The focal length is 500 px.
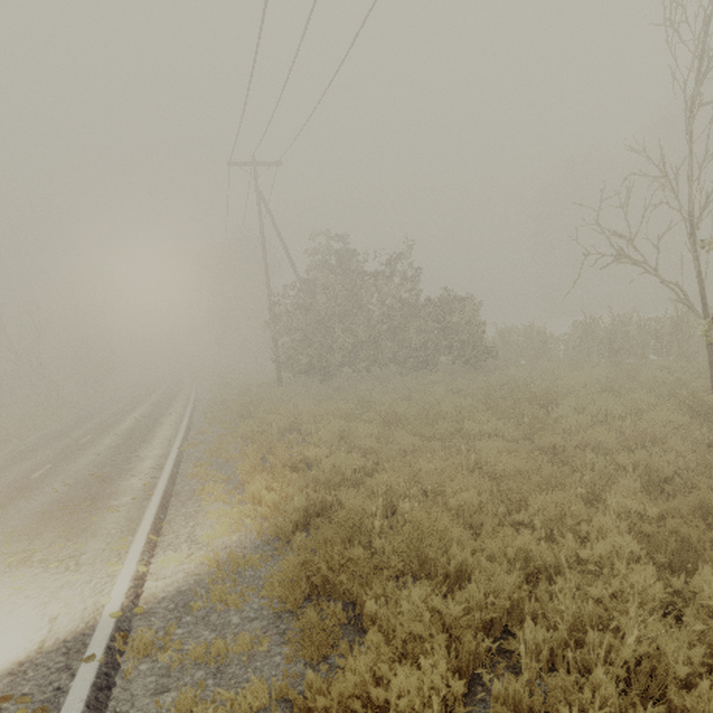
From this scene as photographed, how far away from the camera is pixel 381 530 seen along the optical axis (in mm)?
6529

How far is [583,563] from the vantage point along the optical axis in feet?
16.5

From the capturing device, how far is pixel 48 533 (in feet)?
25.1

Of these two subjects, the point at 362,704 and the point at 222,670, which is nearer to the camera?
the point at 362,704

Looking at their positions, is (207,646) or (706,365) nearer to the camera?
(207,646)

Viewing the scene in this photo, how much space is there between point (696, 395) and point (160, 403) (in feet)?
81.1

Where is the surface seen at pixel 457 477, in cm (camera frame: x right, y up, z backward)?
(134, -167, -688)

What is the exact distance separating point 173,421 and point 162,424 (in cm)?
61

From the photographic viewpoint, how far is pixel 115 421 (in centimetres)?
2144

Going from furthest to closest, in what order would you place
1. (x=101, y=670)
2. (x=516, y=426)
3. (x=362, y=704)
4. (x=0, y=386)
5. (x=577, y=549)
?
(x=0, y=386), (x=516, y=426), (x=577, y=549), (x=101, y=670), (x=362, y=704)

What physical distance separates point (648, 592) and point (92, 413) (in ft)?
96.8

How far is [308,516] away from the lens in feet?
23.3

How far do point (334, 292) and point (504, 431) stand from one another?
13395mm

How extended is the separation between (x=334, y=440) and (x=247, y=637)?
736 centimetres

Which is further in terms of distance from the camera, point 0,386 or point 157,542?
point 0,386

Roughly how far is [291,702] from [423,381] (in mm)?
15367

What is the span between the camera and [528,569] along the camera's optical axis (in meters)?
5.07

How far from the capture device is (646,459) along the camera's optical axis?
22.7 ft

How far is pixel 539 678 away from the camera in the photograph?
380cm

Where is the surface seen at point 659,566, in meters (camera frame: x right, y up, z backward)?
(2.89, -2.04, -5.03)

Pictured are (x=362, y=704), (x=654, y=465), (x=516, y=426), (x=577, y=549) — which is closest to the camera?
(x=362, y=704)
